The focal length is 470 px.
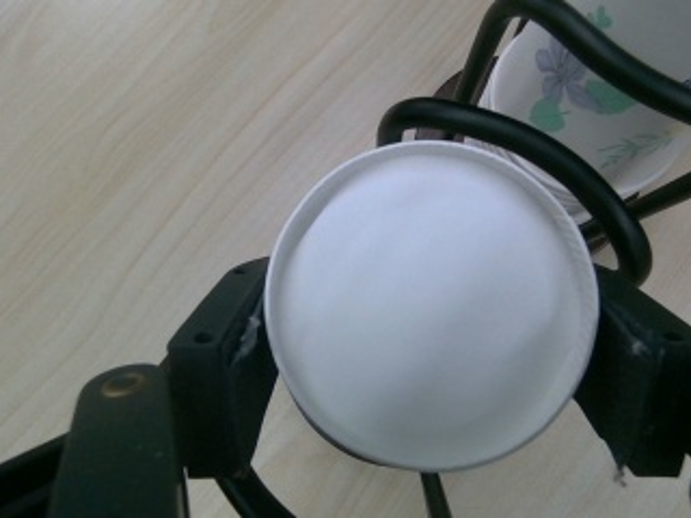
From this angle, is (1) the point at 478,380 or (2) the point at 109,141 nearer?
(1) the point at 478,380

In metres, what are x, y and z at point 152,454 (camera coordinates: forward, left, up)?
(0.055, 0.022, -0.022)

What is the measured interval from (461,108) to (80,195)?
0.212 meters

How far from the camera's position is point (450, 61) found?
238 mm

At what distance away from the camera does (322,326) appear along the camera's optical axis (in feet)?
0.264

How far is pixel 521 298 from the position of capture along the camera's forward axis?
77 millimetres

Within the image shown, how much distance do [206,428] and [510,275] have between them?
54 millimetres

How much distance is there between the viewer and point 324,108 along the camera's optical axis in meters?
0.236

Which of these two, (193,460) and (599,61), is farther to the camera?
(599,61)

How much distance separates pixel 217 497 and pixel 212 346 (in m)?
0.167

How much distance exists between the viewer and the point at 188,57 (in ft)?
0.804

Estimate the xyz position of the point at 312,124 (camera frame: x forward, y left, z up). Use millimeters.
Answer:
(235, 16, 67)

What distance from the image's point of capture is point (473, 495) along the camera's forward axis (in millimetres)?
199

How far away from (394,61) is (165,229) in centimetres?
14.2

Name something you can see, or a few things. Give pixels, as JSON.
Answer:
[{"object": "wire holder", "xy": [603, 119]}]

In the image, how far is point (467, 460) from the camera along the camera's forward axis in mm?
74

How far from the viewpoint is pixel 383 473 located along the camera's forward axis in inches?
8.00
